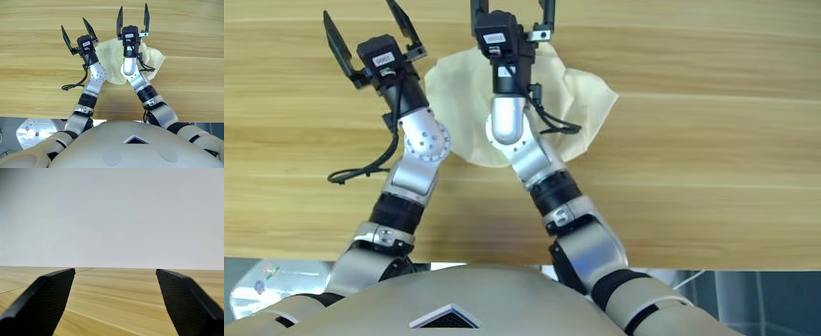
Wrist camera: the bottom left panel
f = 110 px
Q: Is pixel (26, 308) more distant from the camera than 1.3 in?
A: yes
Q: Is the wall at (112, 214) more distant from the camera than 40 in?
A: no
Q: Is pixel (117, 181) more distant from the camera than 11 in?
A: yes
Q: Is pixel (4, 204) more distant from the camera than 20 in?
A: yes
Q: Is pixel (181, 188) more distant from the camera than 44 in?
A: no
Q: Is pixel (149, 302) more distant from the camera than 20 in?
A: no
